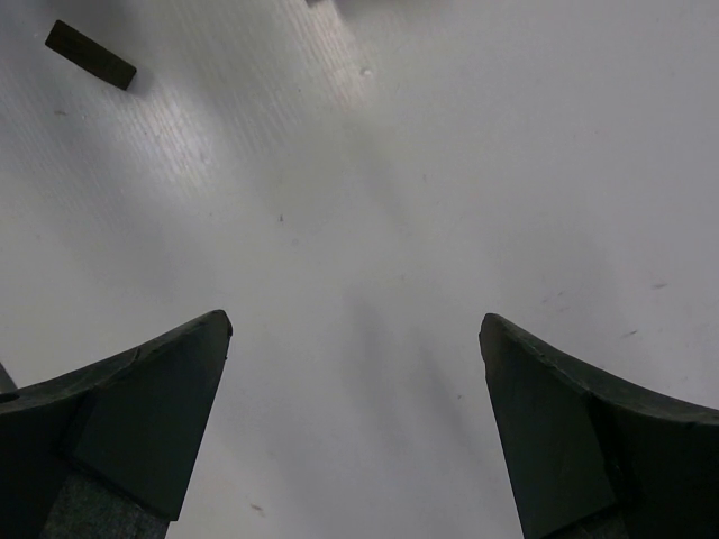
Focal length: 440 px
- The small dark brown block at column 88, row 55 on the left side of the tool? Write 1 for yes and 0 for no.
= 1
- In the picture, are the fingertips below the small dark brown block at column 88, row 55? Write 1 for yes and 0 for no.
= 1
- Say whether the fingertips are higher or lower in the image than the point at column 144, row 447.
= higher
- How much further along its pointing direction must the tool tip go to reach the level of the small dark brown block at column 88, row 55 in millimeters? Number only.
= 139
